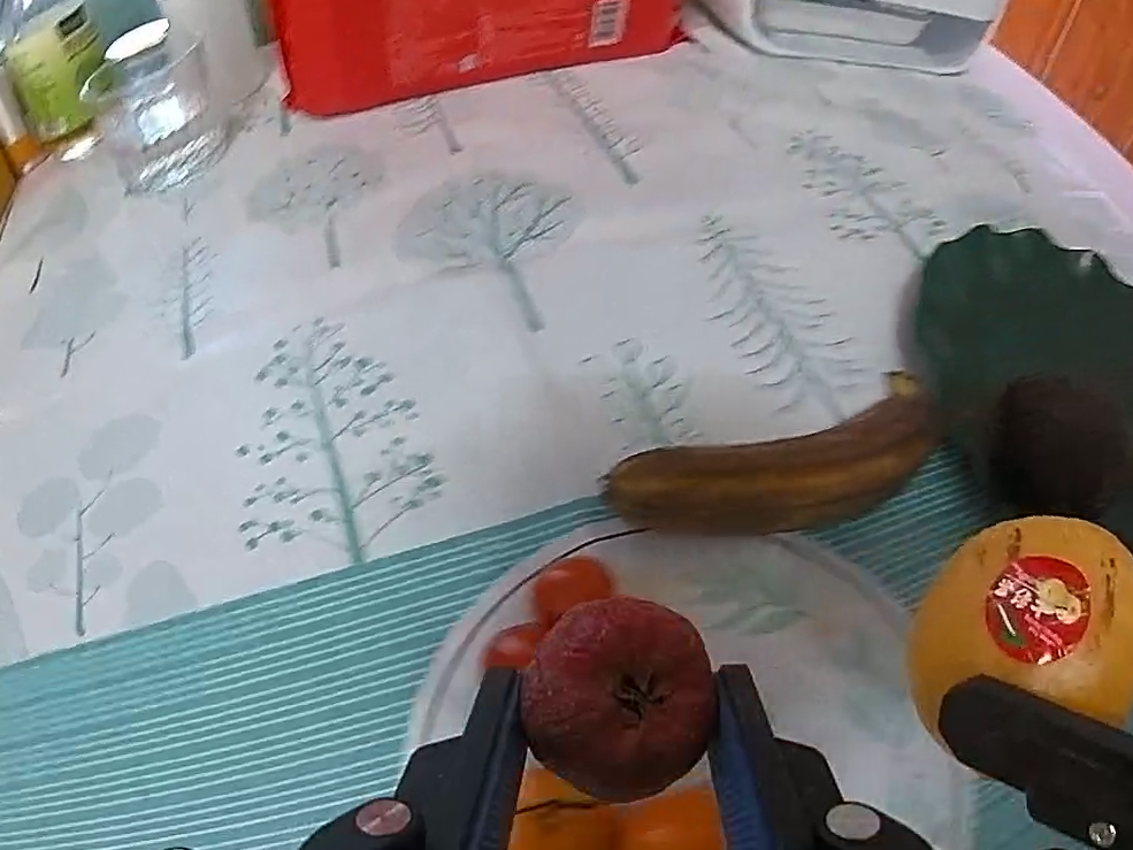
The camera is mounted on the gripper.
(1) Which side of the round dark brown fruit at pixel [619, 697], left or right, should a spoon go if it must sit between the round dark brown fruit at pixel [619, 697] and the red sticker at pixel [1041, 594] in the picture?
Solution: Right.
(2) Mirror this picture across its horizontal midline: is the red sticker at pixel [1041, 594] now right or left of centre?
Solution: Right.
